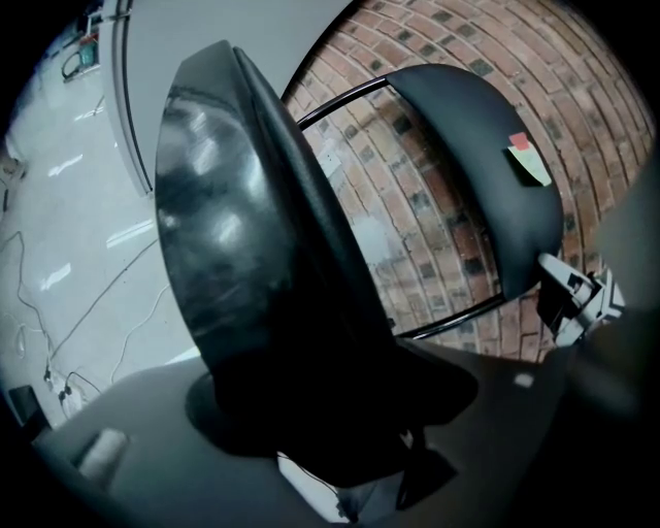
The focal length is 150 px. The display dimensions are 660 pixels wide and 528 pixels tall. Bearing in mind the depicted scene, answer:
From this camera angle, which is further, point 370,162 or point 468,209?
point 370,162

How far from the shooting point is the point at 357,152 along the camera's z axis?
0.365 metres

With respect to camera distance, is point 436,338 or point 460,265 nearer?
point 460,265

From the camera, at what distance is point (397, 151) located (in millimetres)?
300

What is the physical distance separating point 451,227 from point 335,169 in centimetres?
35.6

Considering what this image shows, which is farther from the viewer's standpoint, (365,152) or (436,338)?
(436,338)

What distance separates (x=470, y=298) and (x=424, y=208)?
0.246 m

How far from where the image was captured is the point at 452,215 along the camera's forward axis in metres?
0.278

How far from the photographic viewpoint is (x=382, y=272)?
46.1 centimetres

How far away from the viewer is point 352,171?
400 millimetres

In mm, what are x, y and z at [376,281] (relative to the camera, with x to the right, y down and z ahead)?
(139, 54, 485)

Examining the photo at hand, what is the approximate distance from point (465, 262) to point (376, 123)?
393mm

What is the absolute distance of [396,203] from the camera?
0.355 meters

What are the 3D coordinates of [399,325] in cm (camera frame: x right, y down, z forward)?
(22.4, 20.7, 48.4)

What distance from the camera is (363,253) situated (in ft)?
1.581

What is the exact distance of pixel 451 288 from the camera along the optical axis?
1.088 feet

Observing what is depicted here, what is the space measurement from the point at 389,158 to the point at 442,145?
0.125m

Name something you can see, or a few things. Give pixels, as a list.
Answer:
- seat [246, 258]
